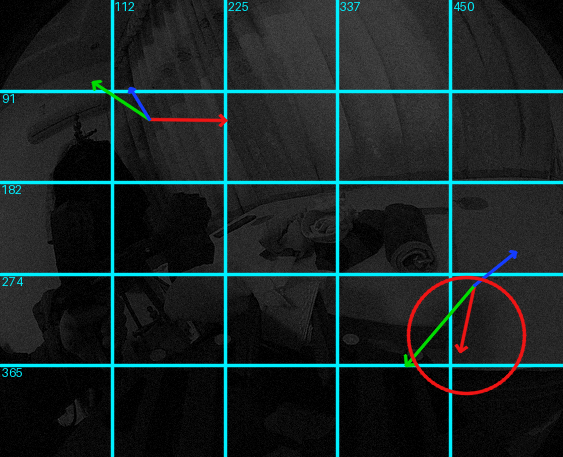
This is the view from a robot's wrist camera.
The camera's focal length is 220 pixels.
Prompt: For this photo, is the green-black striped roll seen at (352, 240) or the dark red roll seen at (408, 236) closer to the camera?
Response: The dark red roll.

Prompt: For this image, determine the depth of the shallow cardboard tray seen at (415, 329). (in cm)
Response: 14.0 centimetres.

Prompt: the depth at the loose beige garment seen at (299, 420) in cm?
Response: 22.1 centimetres.

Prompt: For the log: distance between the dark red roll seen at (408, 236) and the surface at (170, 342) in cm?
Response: 166.9 centimetres.

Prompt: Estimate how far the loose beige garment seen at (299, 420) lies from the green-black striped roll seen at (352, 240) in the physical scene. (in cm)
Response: 27.4 centimetres.

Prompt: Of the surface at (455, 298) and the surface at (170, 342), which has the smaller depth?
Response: The surface at (455, 298).

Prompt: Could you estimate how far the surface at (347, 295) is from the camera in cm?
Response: 25.1 centimetres.

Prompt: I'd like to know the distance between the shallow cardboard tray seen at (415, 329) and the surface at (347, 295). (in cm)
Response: 11.4 centimetres.

